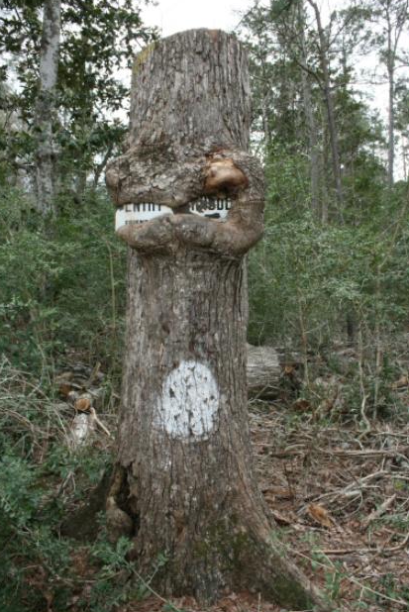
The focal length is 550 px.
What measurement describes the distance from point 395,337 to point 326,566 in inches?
147

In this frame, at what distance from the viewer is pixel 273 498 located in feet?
11.5

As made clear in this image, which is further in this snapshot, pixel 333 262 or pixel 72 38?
pixel 72 38

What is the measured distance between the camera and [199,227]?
2.29 meters

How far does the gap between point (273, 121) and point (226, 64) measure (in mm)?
16375

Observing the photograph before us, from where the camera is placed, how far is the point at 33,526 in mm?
2471

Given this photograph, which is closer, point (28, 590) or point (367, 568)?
point (28, 590)

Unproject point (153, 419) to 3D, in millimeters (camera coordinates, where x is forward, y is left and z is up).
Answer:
(2448, 228, -503)

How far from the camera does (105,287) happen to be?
5.59m

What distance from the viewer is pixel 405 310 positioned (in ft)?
17.5

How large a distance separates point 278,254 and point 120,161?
3.44 m

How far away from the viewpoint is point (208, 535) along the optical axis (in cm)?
238

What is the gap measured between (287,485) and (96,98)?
736cm

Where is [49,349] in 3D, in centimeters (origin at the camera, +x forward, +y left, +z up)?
(439, 124, -34)

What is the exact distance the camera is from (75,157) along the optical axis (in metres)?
8.10

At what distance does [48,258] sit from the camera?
5379 mm

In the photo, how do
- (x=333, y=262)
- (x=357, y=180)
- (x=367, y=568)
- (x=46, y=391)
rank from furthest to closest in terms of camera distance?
(x=357, y=180) > (x=333, y=262) > (x=46, y=391) > (x=367, y=568)

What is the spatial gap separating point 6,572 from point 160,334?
112 centimetres

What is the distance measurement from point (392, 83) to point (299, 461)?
20705 millimetres

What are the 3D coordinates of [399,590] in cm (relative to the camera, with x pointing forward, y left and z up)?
(261, -92, -135)

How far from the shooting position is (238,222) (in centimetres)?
239

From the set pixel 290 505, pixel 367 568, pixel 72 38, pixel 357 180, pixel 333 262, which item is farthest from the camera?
pixel 357 180
